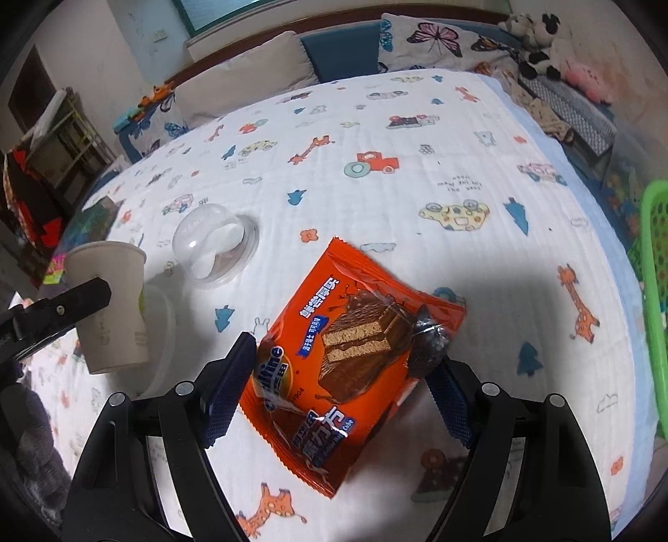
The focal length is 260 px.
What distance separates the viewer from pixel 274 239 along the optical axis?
0.179 meters

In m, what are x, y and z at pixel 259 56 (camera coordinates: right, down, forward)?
(-0.292, -0.816, 0.701)

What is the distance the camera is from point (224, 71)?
0.726 m

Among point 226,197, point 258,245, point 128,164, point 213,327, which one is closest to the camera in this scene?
point 213,327

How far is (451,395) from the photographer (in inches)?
2.99

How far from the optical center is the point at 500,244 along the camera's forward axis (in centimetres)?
13.5

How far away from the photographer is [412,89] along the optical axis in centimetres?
27.2

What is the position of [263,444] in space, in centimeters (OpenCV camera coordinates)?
(-3.8, 9.2, 10.9)

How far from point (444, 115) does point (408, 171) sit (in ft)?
0.374

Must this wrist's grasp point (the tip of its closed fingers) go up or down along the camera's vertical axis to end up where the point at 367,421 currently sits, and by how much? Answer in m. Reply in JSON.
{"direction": "down", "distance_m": 0.023}

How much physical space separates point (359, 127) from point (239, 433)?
278mm

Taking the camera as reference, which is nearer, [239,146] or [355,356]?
[355,356]

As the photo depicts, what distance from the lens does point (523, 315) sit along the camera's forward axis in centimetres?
11.1

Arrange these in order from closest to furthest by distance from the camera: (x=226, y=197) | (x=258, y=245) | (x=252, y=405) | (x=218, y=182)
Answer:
(x=252, y=405)
(x=258, y=245)
(x=226, y=197)
(x=218, y=182)

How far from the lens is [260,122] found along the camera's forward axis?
309mm

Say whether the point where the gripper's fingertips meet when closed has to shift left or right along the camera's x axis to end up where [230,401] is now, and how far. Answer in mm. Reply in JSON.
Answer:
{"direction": "left", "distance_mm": 41}

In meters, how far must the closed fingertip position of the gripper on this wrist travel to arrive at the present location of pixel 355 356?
0.030

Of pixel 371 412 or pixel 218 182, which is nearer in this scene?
pixel 371 412

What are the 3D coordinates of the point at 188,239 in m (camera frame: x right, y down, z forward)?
(-0.106, -0.021, 0.162)

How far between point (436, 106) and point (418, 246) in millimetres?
203

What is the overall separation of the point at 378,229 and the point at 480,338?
9.1 centimetres

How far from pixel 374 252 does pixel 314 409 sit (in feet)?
0.313

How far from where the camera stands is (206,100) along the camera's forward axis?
79.5cm

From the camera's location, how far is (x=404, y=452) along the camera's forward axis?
0.094 m

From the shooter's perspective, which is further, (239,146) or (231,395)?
(239,146)

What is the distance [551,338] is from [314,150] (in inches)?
9.57

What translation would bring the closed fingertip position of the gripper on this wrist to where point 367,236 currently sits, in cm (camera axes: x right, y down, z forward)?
(1.8, -5.7, 3.2)
